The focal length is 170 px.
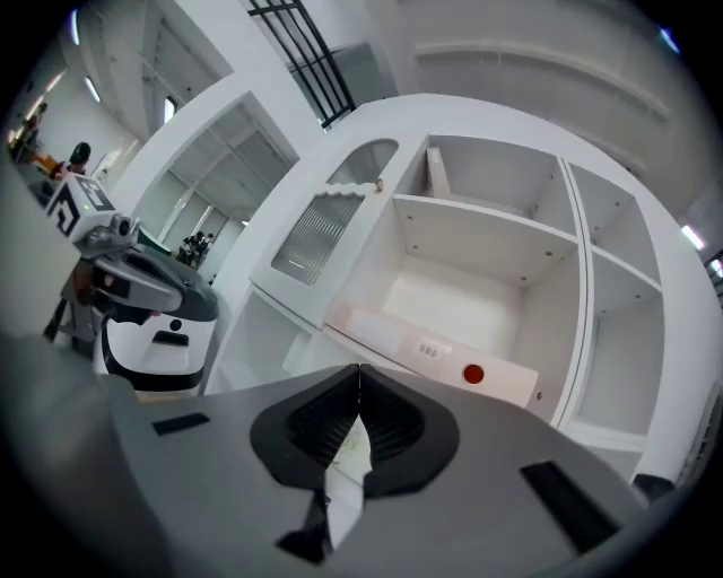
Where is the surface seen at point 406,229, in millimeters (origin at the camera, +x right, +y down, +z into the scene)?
(110, -144, 412)

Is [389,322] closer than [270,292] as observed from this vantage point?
Yes

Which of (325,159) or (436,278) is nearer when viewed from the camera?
(436,278)

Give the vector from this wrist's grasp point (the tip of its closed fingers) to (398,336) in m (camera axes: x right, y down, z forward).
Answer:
(0.055, 0.014, 0.114)

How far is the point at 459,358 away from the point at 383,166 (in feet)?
1.44

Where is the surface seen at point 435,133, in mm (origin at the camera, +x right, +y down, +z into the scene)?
(213, -446, 376)

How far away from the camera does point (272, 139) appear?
1.16m

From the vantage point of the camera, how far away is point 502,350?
336mm

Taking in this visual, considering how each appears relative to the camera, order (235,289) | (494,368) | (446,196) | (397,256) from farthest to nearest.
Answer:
(235,289), (397,256), (446,196), (494,368)

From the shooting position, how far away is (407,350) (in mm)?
211

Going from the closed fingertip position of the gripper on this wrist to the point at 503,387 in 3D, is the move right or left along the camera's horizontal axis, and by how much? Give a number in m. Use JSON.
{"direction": "right", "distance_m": 0.173}

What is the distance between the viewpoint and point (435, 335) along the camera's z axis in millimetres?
205

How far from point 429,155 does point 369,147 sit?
19.3 centimetres

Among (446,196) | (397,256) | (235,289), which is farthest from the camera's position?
(235,289)

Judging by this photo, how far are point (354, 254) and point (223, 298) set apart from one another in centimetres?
98.7

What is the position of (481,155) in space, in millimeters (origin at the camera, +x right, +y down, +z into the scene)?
(339, -374, 354)

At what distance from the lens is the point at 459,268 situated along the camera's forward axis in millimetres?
435

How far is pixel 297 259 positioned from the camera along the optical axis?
0.37m

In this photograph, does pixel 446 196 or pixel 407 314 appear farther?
pixel 407 314

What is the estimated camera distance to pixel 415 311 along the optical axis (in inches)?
18.02

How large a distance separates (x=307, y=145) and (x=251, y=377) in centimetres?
180.6

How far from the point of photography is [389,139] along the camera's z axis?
42.2cm

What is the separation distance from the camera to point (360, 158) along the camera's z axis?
43.7 centimetres

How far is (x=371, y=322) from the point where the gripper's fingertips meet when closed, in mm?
137

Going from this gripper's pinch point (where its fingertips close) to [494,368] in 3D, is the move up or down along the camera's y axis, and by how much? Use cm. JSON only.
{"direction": "down", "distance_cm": 4.4}

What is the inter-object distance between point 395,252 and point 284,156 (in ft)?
5.64

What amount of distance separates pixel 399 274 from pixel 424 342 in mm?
327
